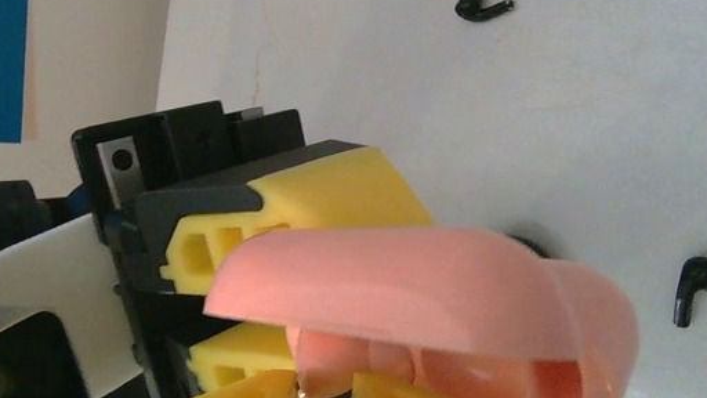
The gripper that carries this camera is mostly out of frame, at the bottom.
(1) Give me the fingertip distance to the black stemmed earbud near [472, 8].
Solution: 10.3in
